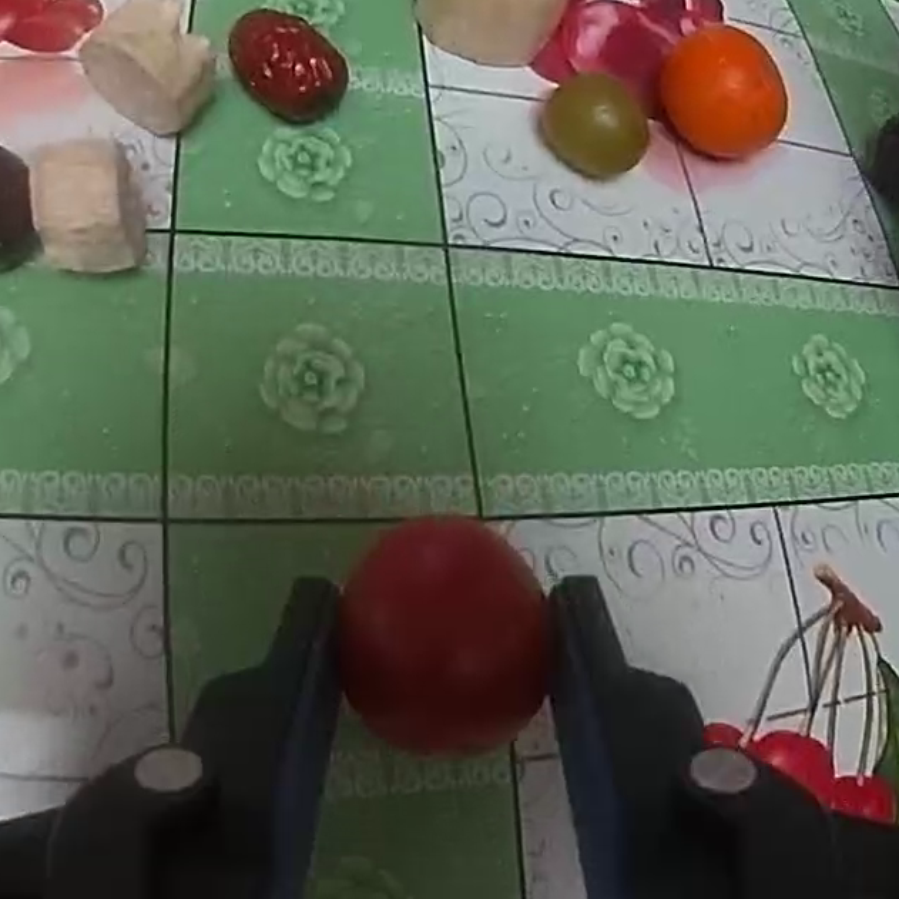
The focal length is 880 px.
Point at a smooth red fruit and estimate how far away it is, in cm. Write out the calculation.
Pixel: (448, 631)
Opposite edges: (339, 636), (549, 636)
Apparent size = 549 - 339 = 210 px
True size: about 2.6 cm
Distance = focal length * true size / apparent size = 880 * 2.6 / 210 = 10.9 cm
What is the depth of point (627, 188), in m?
0.208
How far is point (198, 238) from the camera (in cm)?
17.2
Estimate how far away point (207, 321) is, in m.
0.165
